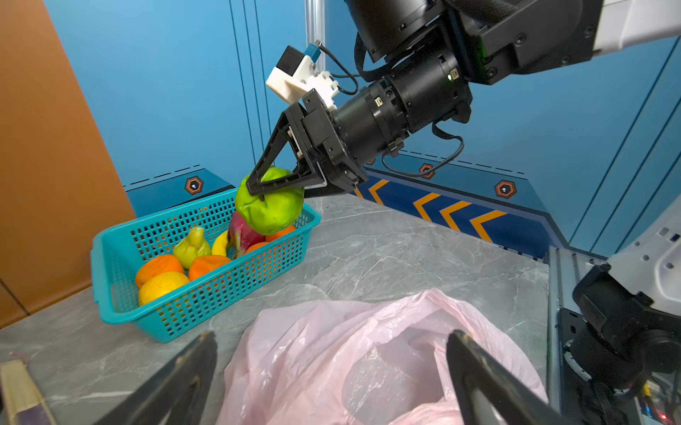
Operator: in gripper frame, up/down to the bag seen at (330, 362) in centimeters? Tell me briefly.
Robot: You need 10.0 cm down.
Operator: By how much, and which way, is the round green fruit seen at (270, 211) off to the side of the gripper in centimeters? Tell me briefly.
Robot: From here, 5.9 cm to the left.
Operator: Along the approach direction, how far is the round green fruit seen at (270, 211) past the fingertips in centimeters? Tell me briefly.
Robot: Around 15.0 cm forward.
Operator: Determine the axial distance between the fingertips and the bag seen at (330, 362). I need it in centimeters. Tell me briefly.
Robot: The bag seen at (330, 362): 5.7 cm.
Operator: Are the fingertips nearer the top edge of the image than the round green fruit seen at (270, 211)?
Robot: No.
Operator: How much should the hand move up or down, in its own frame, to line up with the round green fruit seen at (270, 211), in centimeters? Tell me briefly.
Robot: You'd move 2.2 cm down.
